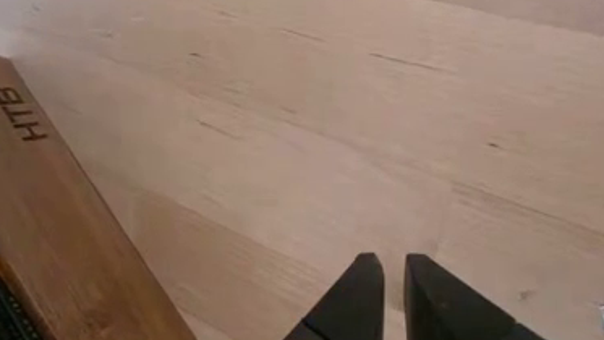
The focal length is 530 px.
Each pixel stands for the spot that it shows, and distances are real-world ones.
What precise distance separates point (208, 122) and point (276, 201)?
4.1 cm

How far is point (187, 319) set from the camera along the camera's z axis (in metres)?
0.229

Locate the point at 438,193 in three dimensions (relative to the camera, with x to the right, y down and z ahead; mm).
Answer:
(40, 7, 153)

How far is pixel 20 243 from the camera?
0.688ft

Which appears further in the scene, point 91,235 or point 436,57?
point 91,235

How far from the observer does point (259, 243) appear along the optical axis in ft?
0.644

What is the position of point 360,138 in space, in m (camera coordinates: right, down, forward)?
(0.018, -0.010, 0.164)

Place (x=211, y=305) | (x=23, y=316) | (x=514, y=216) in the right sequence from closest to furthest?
(x=514, y=216) → (x=23, y=316) → (x=211, y=305)

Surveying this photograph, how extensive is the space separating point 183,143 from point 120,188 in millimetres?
47

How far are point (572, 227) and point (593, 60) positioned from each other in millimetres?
43

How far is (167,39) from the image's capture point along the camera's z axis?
0.671ft

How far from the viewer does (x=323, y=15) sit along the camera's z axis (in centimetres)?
16.5

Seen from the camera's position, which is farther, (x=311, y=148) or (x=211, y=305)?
(x=211, y=305)

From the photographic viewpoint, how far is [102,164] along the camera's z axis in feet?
0.789

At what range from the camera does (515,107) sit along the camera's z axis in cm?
13.6

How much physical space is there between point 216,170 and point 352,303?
0.132m

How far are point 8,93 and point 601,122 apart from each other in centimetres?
24.2

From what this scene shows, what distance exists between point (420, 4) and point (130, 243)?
6.43 inches

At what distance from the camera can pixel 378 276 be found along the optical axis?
9.0 centimetres

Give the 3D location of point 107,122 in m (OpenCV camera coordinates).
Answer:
(-0.082, -0.020, 0.233)

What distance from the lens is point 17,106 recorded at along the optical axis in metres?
0.249

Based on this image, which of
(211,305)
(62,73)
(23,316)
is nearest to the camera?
(23,316)
